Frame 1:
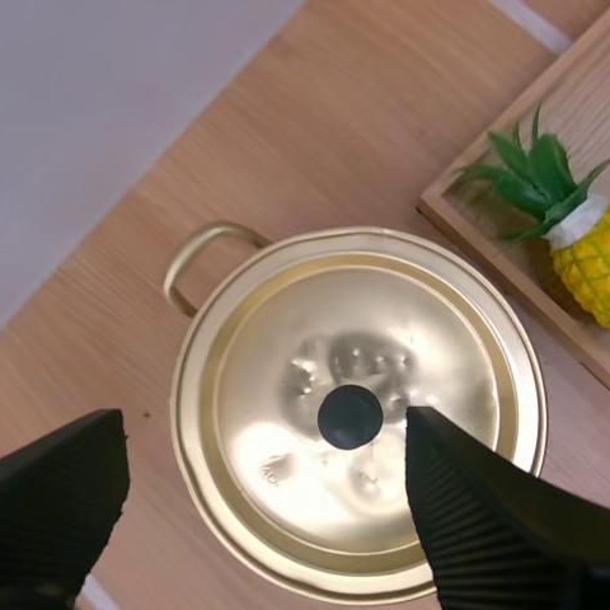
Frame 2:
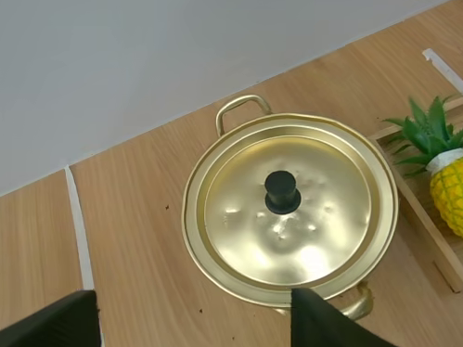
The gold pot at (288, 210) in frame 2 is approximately 16.9 cm in width.
